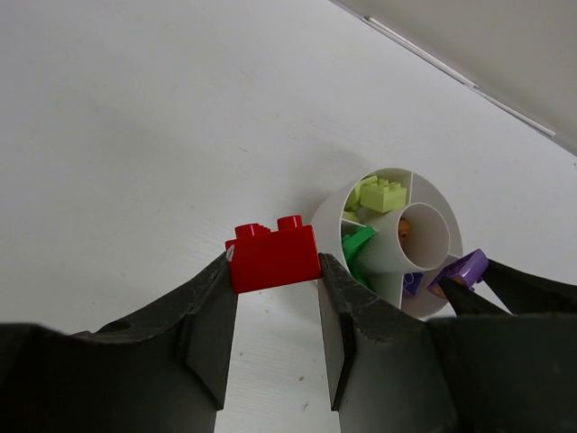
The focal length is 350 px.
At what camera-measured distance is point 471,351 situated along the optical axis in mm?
32

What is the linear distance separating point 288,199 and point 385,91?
0.233m

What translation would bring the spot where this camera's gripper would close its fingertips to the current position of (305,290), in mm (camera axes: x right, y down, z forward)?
(21, 59, 240)

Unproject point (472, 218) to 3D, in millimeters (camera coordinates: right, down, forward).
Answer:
(268, -4, 517)

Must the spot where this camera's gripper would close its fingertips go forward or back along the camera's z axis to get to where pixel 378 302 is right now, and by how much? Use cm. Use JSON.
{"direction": "back", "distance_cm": 5.9}

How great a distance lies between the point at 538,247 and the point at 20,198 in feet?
2.256

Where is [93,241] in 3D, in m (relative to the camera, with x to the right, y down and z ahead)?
(-0.180, 0.018, 0.319)

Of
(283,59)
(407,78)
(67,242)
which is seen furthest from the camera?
(407,78)

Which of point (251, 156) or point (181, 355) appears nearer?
point (181, 355)

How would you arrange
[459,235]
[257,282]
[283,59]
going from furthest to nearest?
1. [283,59]
2. [459,235]
3. [257,282]

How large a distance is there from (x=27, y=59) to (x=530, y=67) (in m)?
0.675

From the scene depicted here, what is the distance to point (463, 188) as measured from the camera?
0.523m

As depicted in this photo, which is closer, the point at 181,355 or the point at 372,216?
the point at 181,355

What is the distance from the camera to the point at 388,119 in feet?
1.615

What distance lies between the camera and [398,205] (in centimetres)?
34.5

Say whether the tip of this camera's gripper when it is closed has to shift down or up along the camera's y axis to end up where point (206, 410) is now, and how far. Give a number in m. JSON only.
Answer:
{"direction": "down", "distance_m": 0.034}

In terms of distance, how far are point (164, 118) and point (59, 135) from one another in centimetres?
9.8

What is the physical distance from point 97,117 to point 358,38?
14.39 inches

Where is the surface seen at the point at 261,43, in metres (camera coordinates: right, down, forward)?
(-0.036, -0.221, 0.437)

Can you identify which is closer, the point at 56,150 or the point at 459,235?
the point at 56,150

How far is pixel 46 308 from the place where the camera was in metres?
0.295

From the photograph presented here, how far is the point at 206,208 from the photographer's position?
1.201 feet

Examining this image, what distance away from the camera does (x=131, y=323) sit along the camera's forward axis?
77 mm

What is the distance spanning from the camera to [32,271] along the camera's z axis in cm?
29.6

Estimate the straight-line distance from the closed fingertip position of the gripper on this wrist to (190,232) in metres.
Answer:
0.226

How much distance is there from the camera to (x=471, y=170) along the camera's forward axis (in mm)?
538

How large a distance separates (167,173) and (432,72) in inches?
17.29
